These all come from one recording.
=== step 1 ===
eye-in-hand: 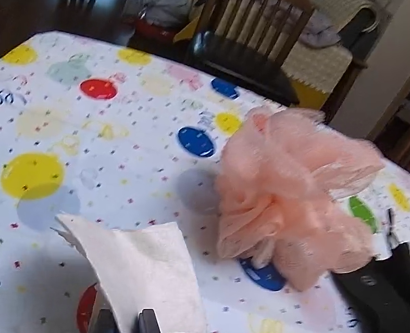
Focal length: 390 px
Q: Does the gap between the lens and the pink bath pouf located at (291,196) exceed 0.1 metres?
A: yes
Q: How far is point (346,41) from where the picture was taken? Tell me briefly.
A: Looks like 1.947 metres.
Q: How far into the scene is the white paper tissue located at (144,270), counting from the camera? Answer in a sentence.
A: It's about 0.143 metres away.
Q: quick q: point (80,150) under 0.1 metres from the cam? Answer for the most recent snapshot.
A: no
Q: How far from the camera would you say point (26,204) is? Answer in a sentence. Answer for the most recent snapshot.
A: It's 0.238 metres away.
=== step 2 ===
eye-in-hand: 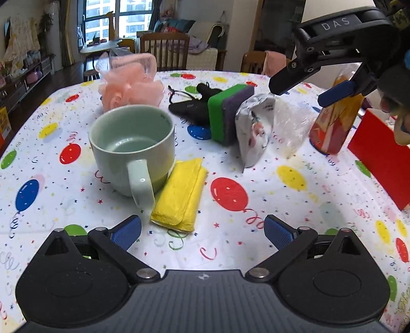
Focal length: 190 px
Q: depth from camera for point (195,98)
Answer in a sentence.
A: That's 0.378 metres.
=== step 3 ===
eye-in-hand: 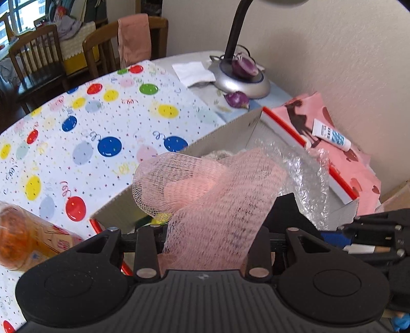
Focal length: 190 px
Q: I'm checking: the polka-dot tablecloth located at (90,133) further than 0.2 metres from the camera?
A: yes
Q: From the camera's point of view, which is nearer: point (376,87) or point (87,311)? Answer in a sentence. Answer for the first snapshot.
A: Point (87,311) is nearer.
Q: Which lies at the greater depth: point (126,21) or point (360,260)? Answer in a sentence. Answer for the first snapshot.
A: Point (126,21) is more distant.
